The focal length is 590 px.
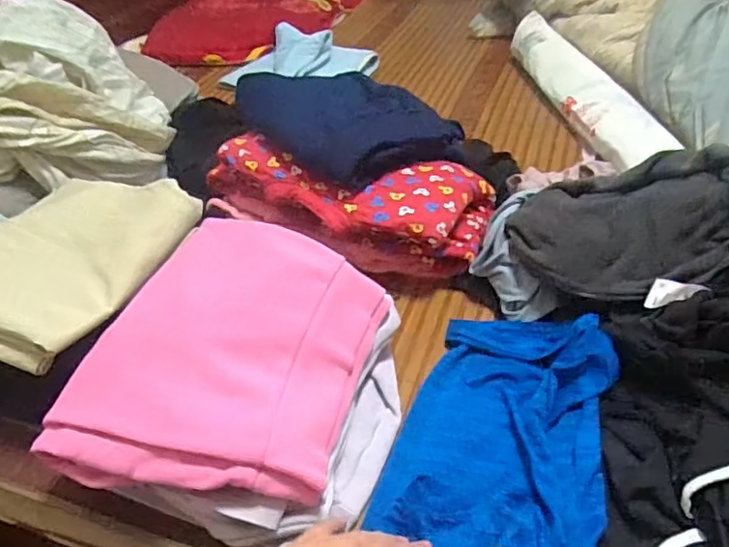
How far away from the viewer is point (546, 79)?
3.689 ft

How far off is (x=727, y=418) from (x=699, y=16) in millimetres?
768

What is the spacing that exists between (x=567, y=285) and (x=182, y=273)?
409 millimetres

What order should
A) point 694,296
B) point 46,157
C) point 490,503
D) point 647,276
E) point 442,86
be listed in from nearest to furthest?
point 490,503 < point 694,296 < point 647,276 < point 46,157 < point 442,86

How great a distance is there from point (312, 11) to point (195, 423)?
130.8 cm

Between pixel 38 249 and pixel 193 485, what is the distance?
33.3 cm

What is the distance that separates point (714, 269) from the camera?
0.603 metres

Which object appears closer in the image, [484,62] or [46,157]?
[46,157]

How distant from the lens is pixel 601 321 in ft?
2.048

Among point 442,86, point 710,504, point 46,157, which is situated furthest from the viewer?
point 442,86

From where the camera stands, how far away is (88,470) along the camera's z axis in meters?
0.489

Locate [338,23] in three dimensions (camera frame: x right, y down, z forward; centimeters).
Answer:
(-6.9, -65.5, 155.4)

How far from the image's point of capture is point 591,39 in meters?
1.156

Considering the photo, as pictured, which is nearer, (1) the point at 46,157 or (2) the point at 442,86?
(1) the point at 46,157

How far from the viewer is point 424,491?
1.711ft

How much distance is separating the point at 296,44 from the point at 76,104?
2.000 feet

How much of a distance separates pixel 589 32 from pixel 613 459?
0.917 metres

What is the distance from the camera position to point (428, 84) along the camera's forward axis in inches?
50.64

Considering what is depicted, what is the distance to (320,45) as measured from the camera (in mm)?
1266

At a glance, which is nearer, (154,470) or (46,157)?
(154,470)

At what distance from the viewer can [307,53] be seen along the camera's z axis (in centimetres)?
126.3

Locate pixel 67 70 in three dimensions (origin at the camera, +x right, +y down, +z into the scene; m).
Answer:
(-0.406, -0.277, 0.803)

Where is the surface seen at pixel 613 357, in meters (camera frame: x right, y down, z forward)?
(0.246, 0.083, 0.589)
